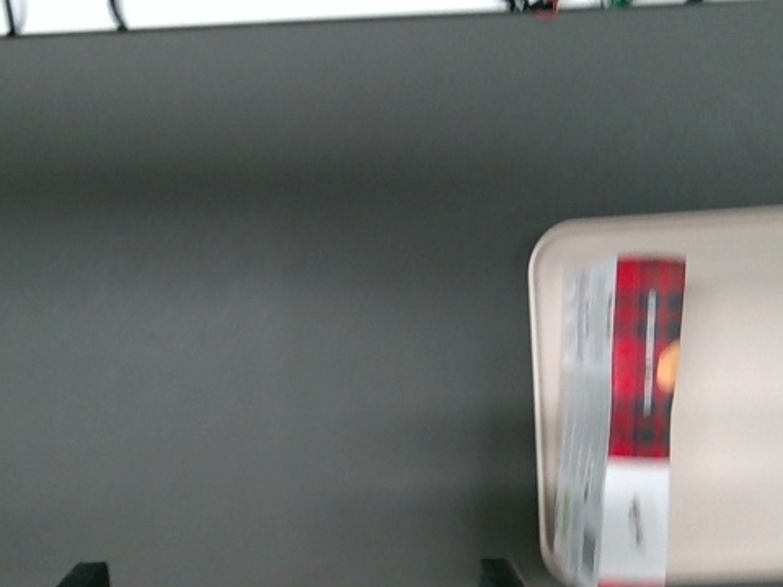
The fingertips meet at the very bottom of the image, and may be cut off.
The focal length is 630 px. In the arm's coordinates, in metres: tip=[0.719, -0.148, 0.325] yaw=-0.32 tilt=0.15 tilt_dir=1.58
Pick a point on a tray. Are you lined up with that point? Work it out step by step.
Tray: pixel (774, 403)
Spot straight below the gripper: (339, 420)
Error right in the image ≈ 0.317 m
Error up in the image ≈ 0.010 m
Image right, in the arm's axes = (cos(yaw), sin(yaw)) = (cos(-0.32), sin(-0.32)) = (0.949, -0.315)
Image up, in the arm's axes = (-sin(yaw), cos(yaw)) = (0.315, 0.949)
Move = error right × image right + error up × image up = 0.317 × (0.949, -0.315) + 0.010 × (0.315, 0.949) = (0.304, -0.090) m
Target = tip + move = (0.719, -0.148) + (0.304, -0.090) = (1.023, -0.238) m
Distance to move = √(0.304² + (-0.090)²) = 0.317 m
Lined up (within 0.02 m)? 0.317 ≥ 0.02, so no
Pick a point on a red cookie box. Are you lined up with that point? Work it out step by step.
Red cookie box: pixel (627, 419)
Spot straight below the gripper: (339, 420)
Error right in the image ≈ 0.172 m
Error up in the image ≈ 0.011 m
Image right, in the arm's axes = (cos(yaw), sin(yaw)) = (cos(-0.32), sin(-0.32)) = (0.949, -0.315)
Image up, in the arm's axes = (-sin(yaw), cos(yaw)) = (0.315, 0.949)
Move = error right × image right + error up × image up = 0.172 × (0.949, -0.315) + 0.011 × (0.315, 0.949) = (0.167, -0.044) m
Target = tip + move = (0.719, -0.148) + (0.167, -0.044) = (0.886, -0.192) m
Distance to move = √(0.167² + (-0.044)²) = 0.173 m
Lined up (within 0.02 m)? 0.173 ≥ 0.02, so no
